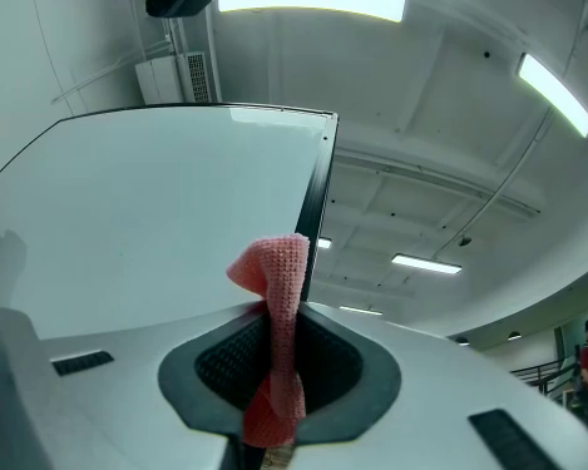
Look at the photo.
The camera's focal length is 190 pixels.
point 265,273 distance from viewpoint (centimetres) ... 9.8
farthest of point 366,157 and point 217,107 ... point 366,157
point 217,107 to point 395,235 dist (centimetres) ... 349.0
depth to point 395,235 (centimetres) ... 317.9
